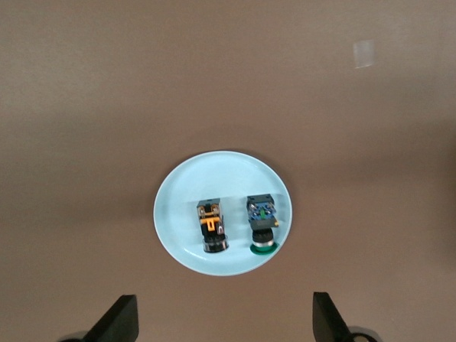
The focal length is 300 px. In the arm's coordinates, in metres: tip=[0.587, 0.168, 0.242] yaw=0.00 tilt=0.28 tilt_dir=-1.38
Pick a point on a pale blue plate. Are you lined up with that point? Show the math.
Pale blue plate: at (230, 176)
Where the gripper would land: (226, 167)
Error right in the picture ≈ 0.005 m
Error up in the picture ≈ -0.012 m
Picture right, in the arm's axes = (cos(yaw), sin(yaw)) = (cos(0.00), sin(0.00)) = (1.000, 0.000)
Picture up, in the arm's axes = (-sin(yaw), cos(yaw)) = (0.000, 1.000)
Move = error right × picture right + error up × picture up = 0.005 × (1.000, 0.000) + (-0.012) × (0.000, 1.000) = (0.005, -0.012) m
Target = tip + move = (0.587, 0.168) + (0.005, -0.012) = (0.592, 0.156) m
Length of the move = √(0.005² + (-0.012)²) = 0.013 m
Lined up (within 0.02 m)? 0.013 < 0.02, so yes
